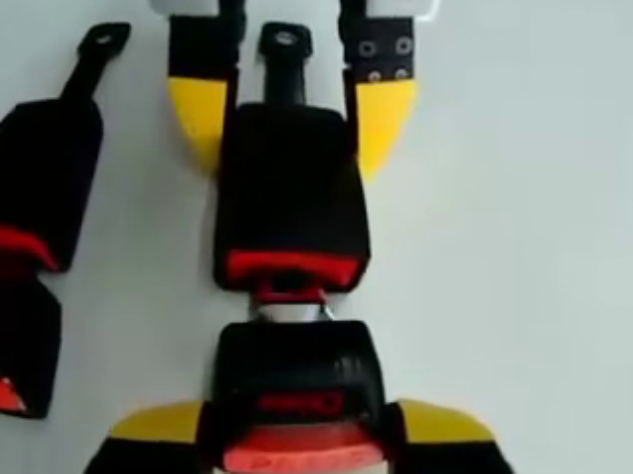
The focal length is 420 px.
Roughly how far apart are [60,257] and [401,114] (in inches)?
5.16

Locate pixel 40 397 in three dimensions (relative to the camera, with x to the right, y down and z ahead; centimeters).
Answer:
(-8.6, 5.2, 10.6)

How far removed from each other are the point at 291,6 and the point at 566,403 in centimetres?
26.5

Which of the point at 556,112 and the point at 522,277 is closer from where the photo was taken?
the point at 522,277

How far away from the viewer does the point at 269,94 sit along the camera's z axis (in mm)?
188

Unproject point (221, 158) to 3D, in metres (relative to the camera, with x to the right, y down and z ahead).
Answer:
(-0.035, -0.029, 0.151)

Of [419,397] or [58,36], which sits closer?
[419,397]

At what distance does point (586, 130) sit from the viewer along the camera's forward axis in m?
0.229

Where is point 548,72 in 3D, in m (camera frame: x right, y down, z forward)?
(0.168, -0.114, 0.252)

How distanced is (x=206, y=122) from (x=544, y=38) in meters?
0.286

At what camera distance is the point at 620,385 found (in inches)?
5.99

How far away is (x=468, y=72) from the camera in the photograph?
232 mm

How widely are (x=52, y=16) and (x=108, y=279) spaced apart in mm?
203

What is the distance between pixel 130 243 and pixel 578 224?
0.213m

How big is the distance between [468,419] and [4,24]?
33.9 centimetres

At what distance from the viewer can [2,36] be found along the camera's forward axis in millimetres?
201

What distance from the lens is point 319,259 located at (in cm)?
12.9

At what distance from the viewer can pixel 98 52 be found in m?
0.189

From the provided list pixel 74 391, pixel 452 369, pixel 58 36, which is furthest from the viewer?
pixel 58 36

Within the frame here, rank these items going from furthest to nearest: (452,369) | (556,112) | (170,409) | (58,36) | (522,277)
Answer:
(556,112) > (58,36) > (522,277) > (452,369) > (170,409)

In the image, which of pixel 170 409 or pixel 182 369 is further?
pixel 182 369

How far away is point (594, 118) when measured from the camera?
23.8 cm

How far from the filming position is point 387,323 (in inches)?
6.03
